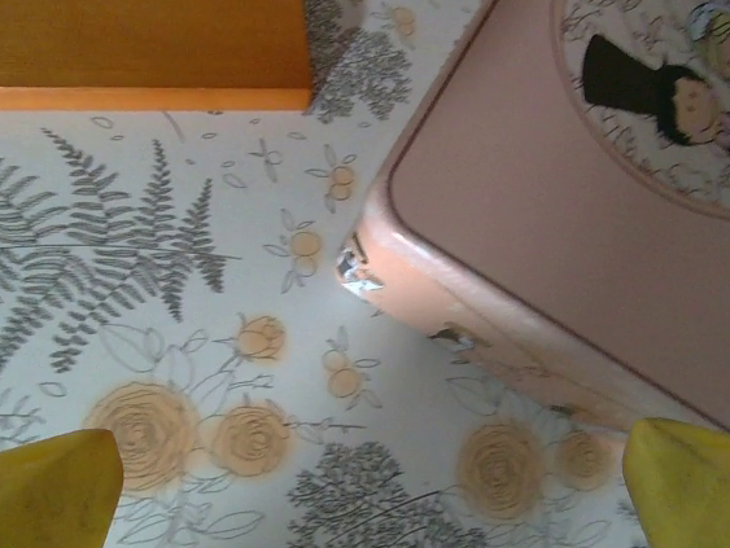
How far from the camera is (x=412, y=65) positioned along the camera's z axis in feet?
0.828

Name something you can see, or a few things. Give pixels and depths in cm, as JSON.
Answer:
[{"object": "pink box", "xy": [565, 211], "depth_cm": 15.1}, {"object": "desk", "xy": [136, 329], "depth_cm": 19.7}]

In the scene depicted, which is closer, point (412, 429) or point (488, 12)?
point (488, 12)

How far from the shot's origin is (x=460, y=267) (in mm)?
140

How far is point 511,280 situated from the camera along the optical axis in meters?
0.142

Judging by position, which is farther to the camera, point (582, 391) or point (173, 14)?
point (173, 14)

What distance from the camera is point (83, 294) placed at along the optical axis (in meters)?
0.195

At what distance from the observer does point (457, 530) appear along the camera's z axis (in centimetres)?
20.8

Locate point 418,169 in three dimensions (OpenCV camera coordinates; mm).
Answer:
(15, -30, 143)

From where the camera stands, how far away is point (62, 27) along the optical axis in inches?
7.82

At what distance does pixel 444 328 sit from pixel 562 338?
5.5cm

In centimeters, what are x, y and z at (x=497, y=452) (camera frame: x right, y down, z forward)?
(5.7, 7.7, 21.9)

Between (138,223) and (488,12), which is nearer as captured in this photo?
(488,12)

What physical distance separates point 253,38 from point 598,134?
14.7 centimetres

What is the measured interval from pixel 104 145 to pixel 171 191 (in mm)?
34

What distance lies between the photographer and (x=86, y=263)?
198 millimetres

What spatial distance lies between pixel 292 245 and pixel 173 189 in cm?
5.5

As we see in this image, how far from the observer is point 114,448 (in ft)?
0.304
